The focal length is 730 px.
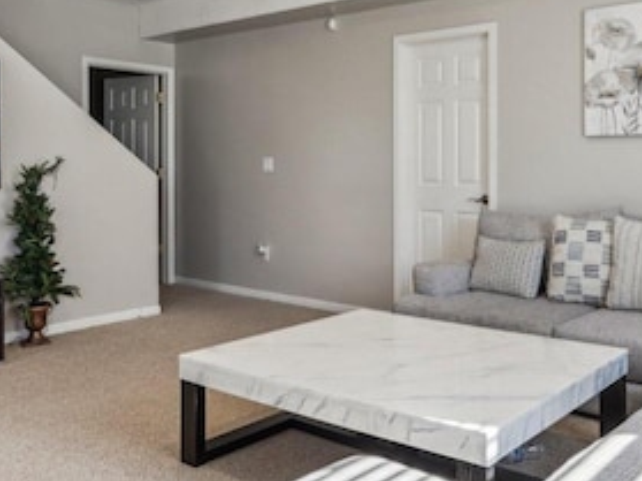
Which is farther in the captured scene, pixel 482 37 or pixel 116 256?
pixel 116 256

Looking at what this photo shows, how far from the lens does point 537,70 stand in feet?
13.5

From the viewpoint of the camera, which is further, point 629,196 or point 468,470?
point 629,196

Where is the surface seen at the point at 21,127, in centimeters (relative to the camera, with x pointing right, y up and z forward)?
(-182, 73, 494)

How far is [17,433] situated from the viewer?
3.40 metres

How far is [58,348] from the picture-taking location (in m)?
4.79

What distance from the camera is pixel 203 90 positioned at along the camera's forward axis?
21.0ft

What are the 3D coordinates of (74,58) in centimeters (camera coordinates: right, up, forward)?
(-186, 144, 599)

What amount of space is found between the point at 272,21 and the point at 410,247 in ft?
6.62

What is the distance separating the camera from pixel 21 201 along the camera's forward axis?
4.88 m

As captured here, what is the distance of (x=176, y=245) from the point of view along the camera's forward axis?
6893mm

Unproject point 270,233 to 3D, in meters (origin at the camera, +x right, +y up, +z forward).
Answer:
(-0.36, 0.07, 5.98)

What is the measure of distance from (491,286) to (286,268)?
2.35 metres

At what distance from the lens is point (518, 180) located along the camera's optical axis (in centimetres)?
428

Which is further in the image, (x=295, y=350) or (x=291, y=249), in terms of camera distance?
(x=291, y=249)

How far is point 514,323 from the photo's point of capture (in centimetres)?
332

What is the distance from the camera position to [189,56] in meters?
6.50

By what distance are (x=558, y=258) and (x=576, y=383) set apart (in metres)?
1.51

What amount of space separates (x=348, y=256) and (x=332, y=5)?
70.3 inches

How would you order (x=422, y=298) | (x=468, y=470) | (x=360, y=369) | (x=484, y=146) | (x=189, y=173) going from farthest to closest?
(x=189, y=173) > (x=484, y=146) > (x=422, y=298) > (x=360, y=369) > (x=468, y=470)

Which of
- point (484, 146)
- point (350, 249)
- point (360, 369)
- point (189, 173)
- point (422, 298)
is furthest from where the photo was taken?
point (189, 173)

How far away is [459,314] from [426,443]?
1527 mm

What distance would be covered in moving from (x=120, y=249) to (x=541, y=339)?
139 inches
